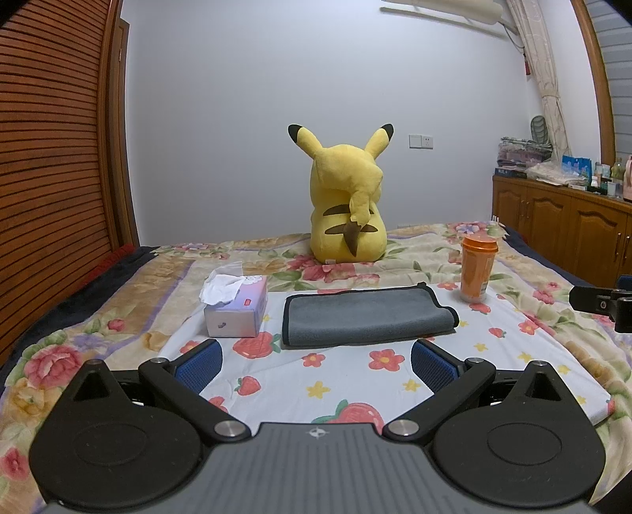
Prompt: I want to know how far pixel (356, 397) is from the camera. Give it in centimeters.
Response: 34 cm

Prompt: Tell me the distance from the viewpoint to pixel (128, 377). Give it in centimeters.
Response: 8 cm

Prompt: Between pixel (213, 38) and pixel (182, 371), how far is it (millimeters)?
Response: 2079 mm

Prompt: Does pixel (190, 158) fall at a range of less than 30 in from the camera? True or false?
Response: False

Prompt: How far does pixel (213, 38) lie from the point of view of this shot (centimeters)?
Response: 134 cm

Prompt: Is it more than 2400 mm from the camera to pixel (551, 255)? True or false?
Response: False

